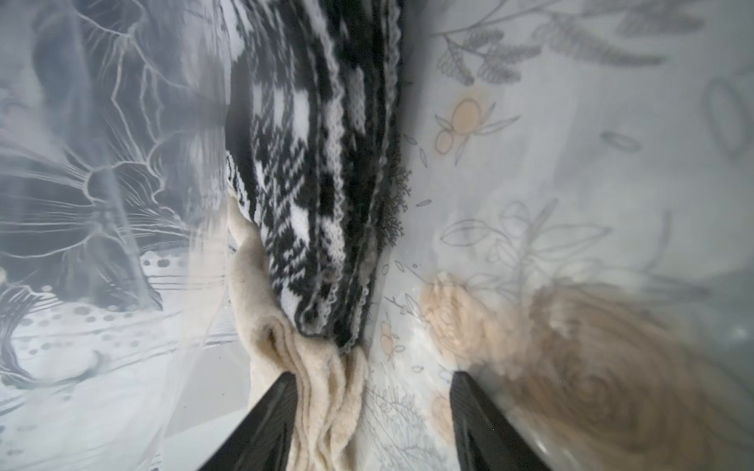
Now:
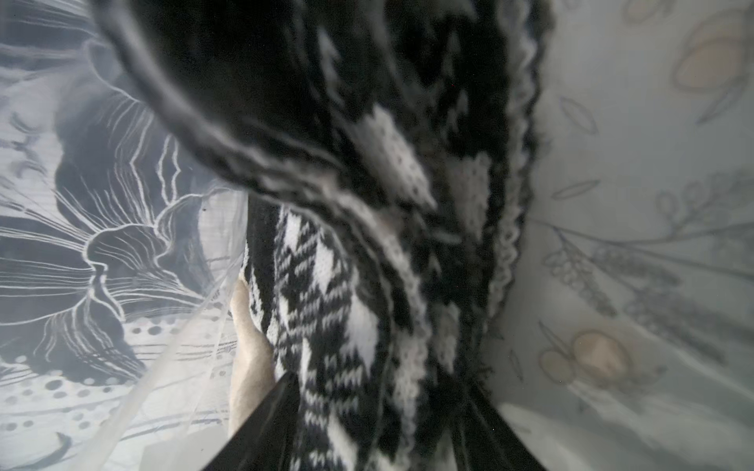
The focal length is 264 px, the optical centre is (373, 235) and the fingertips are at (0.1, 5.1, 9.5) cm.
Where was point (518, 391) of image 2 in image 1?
[424, 176]
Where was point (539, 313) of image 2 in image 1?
[435, 108]
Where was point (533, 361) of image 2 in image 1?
[432, 147]
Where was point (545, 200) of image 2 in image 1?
[438, 14]
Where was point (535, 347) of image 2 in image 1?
[433, 136]
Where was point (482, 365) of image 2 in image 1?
[404, 174]
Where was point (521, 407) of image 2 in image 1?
[426, 187]
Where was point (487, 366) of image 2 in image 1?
[408, 171]
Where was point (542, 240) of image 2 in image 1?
[436, 49]
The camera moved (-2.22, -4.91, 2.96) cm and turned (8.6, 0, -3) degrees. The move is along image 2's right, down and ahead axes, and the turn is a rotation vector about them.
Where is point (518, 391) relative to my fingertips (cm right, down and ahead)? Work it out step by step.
Match in image 1: (424, 176)
Lens distortion: small, but non-square pixels can throw off triangulation
Depth ≈ 8.0 cm
Right of the camera ≈ 4.4 cm
Down from the camera ≈ 4.4 cm
From the fingertips = (right, down, depth) - fingertips = (4.4, 4.4, 8.0) - (0.1, 5.1, 9.5) = (4.3, -0.7, -1.5) cm
Would the fingertips close on that exact spot? maybe
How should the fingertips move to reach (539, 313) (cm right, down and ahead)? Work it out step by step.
Match in image 1: (435, 108)
Lens distortion: small, but non-square pixels can throw off triangulation
Depth ≈ 7.6 cm
Right of the camera = (x - centre x) * depth / focal length = (539 - 373) * 7.6 / 264 = 4.8 cm
Down from the camera = (y - centre y) * depth / focal length = (313 - 235) * 7.6 / 264 = 2.2 cm
From the fingertips = (right, down, depth) - fingertips = (4.8, 2.2, 7.6) - (0.1, 5.1, 9.5) = (4.7, -2.9, -1.9) cm
Would the fingertips close on that exact spot? no
